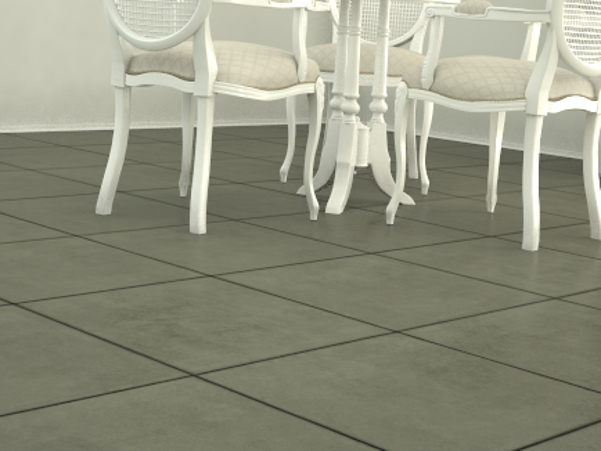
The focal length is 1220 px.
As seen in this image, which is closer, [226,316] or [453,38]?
[226,316]

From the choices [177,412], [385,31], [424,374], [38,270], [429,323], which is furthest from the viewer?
[385,31]

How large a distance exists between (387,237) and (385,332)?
1165 millimetres

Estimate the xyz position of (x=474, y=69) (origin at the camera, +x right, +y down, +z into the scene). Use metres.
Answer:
(0.55, -0.49, 3.87)

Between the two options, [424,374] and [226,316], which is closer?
[424,374]

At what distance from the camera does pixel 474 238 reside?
12.9ft

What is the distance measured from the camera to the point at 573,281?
3.37 meters

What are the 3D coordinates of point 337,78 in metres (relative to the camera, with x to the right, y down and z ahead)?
(0.13, -0.54, 4.43)

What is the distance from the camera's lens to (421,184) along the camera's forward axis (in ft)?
15.8

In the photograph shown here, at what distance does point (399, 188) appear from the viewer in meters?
4.04

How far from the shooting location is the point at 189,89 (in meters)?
3.68

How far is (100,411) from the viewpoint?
81.3 inches

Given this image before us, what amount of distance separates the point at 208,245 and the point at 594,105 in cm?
136

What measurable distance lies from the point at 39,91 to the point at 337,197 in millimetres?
2440

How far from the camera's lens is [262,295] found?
2963 millimetres

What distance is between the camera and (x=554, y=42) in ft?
12.0

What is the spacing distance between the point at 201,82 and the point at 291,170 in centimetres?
166

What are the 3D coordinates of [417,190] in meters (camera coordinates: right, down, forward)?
(0.47, -0.14, 4.93)

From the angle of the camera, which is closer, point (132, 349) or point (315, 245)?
point (132, 349)

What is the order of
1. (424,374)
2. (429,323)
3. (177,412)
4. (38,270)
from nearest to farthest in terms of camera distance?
(177,412)
(424,374)
(429,323)
(38,270)

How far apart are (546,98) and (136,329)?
1715mm

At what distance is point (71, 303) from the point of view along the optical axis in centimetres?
276

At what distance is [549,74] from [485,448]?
1.93 m
